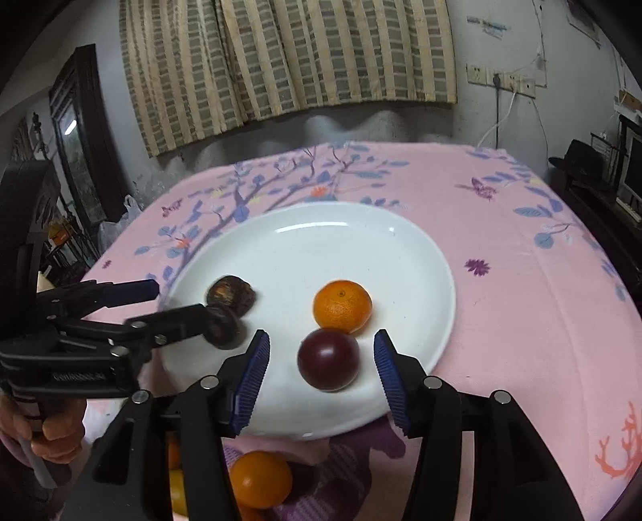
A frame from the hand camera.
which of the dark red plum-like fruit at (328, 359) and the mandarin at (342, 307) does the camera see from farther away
the mandarin

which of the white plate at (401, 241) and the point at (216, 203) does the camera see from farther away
the point at (216, 203)

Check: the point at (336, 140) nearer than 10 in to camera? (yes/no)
no

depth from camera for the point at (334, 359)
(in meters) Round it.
0.14 m

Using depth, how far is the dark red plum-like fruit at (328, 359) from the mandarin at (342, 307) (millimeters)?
42 mm

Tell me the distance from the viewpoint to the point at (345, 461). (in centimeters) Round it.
12 cm

